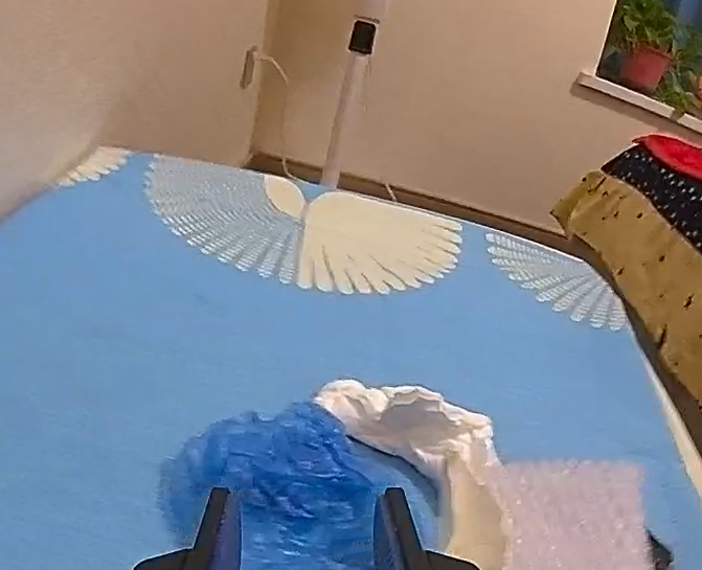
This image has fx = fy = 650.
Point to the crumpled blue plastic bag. 279,480
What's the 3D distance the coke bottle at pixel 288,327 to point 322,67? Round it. I can't see the coke bottle here.
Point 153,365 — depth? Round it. About 0.3 m
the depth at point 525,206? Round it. About 1.6 m
